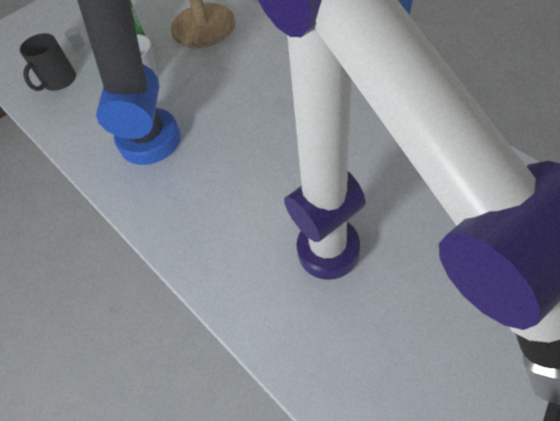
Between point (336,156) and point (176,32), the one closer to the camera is point (336,156).
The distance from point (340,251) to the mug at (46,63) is 710 millimeters.
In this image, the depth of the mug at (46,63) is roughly 986 millimeters.
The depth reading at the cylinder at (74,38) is 1088 millimeters.
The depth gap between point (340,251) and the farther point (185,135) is 223 millimeters.
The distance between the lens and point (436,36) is 2100 millimeters.
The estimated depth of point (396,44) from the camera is 306 millimeters.
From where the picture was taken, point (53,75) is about 1010 millimeters away.
